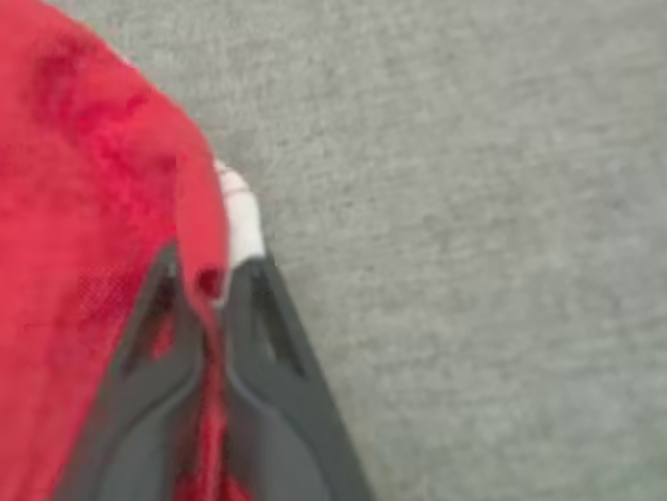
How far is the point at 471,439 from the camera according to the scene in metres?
0.094

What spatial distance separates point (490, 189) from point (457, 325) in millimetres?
21

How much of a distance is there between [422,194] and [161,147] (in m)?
0.039

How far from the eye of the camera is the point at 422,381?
0.098 meters

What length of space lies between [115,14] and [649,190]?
0.299 ft

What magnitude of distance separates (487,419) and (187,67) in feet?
0.238

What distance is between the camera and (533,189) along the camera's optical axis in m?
0.109

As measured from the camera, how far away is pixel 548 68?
0.387 feet

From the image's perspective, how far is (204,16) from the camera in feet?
0.423

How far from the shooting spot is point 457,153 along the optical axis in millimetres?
112

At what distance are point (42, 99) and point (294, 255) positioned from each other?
0.165 ft

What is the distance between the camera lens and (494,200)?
0.356 feet

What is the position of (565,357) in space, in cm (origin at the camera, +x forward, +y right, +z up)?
(9.8, 2.8, -1.3)

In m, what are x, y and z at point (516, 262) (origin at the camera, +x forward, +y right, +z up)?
(0.104, 0.024, -0.001)

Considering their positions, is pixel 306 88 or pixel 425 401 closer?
pixel 425 401

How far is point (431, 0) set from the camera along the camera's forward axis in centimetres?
12.6

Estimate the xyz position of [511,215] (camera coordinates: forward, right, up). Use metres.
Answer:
(0.107, 0.024, 0.005)

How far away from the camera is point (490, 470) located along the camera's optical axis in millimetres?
93

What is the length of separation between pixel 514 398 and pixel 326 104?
0.169ft
